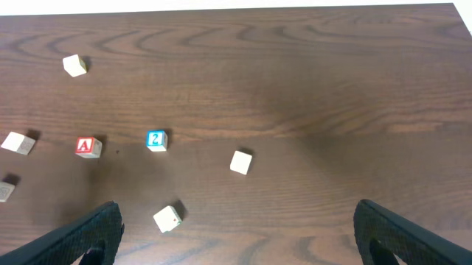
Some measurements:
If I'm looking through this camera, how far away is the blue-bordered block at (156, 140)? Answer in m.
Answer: approx. 0.430m
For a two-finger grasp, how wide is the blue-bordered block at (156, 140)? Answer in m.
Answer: approx. 0.035m
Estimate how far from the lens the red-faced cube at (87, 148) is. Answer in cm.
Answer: approx. 42.5cm
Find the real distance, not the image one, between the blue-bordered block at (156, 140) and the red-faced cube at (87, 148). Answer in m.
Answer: approx. 0.124m
